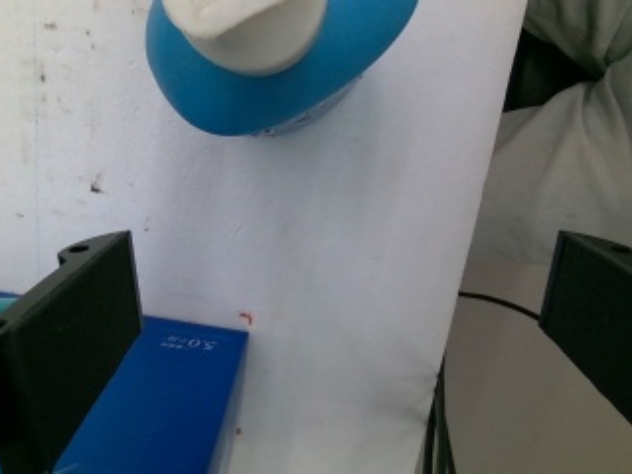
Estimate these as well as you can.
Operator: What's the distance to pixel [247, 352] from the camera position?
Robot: 31.3 cm
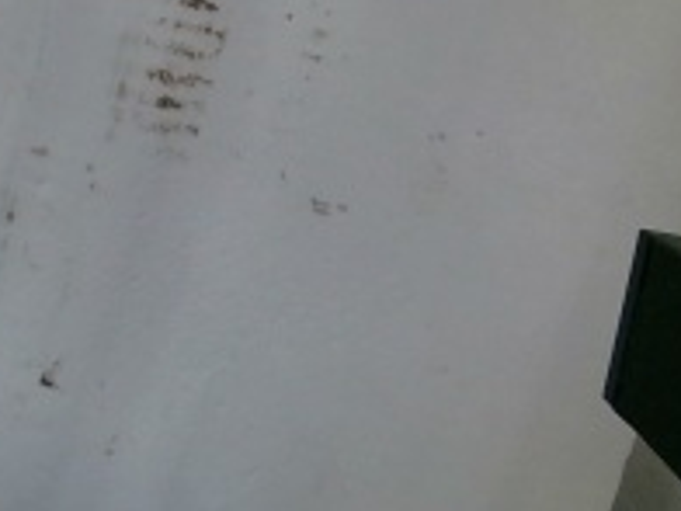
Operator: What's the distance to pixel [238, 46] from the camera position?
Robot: 32.5 cm
